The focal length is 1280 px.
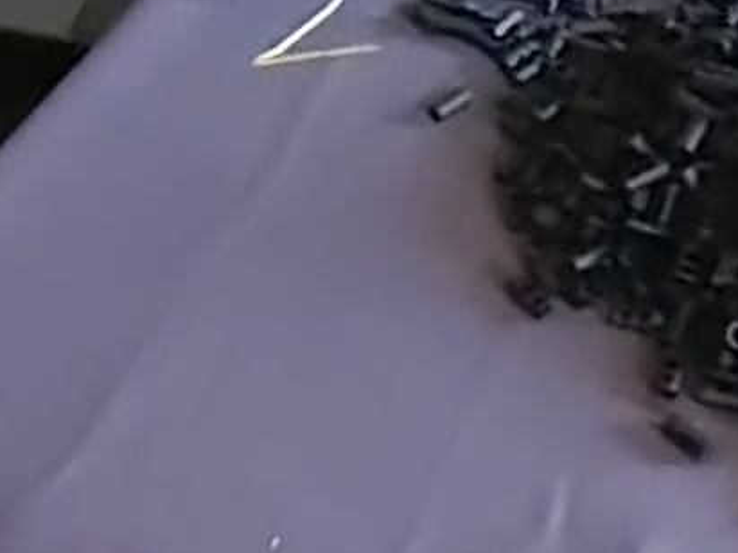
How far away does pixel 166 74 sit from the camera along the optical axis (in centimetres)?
57.7

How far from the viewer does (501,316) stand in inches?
19.57

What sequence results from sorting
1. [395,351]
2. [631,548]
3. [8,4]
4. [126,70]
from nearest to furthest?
1. [631,548]
2. [395,351]
3. [126,70]
4. [8,4]

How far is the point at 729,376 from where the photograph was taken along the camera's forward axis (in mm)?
464

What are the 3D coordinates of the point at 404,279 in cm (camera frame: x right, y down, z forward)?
(1.4, 0.1, 51.4)

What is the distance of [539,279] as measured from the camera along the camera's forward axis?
503mm

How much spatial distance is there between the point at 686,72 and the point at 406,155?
118 millimetres

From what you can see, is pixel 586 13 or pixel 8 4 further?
pixel 8 4

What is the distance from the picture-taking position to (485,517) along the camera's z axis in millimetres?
442

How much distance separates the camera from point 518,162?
1.766ft

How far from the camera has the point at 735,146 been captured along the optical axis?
1.615 ft

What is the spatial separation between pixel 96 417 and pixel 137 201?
0.103 meters

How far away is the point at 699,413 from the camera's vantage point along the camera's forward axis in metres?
0.461

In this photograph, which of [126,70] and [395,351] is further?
[126,70]

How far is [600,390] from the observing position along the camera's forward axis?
47.1cm

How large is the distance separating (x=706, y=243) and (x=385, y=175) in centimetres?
13.7

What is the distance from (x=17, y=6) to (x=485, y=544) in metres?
0.534

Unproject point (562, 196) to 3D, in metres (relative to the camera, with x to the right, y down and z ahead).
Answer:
(0.076, -0.031, 0.511)

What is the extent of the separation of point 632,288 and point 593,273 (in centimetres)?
1.6

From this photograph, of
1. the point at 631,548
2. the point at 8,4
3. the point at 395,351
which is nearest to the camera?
the point at 631,548

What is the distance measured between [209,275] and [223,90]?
4.08 inches

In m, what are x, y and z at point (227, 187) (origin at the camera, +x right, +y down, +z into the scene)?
(-0.060, -0.038, 0.538)

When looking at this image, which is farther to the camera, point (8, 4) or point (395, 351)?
point (8, 4)
